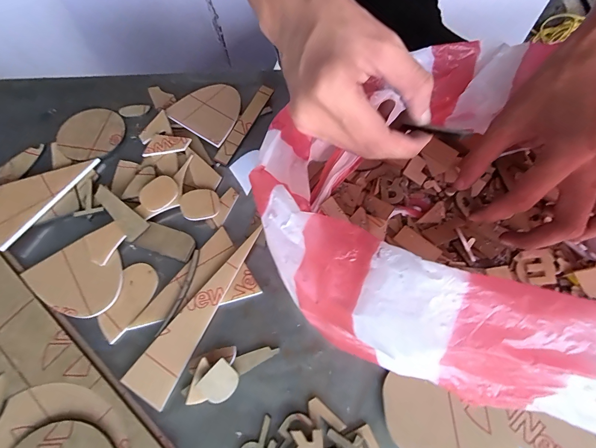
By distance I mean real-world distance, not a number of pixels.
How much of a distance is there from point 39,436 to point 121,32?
1262 millimetres

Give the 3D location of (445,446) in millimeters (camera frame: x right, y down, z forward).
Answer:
(107, 162, 228)

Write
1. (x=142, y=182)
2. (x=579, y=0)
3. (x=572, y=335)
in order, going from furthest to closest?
1. (x=579, y=0)
2. (x=142, y=182)
3. (x=572, y=335)

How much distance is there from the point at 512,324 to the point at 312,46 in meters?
0.17

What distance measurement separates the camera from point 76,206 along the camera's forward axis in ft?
1.06

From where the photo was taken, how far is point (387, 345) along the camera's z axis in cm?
16.0

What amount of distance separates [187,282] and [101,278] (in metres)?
0.08

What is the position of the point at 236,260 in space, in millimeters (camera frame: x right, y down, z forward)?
(-57, 34, 288)

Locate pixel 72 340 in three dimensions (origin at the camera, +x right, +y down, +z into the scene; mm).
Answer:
(-192, 99, 267)

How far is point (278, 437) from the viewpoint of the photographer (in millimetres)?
243

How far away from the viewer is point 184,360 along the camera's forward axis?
26.4 centimetres

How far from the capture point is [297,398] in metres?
0.25

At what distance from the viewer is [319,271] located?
178 mm

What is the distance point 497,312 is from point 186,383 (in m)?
0.24

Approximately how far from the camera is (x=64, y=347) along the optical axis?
0.26 meters

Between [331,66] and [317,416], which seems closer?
[331,66]

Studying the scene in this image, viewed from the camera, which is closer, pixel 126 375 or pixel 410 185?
pixel 126 375

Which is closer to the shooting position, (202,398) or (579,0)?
(202,398)

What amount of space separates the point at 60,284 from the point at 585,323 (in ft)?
1.20

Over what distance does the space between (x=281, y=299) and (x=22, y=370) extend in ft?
0.73

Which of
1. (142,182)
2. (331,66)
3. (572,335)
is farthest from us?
(142,182)

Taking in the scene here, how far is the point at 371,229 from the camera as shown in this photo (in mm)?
284

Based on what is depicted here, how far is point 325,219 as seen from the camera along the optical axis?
0.18 meters
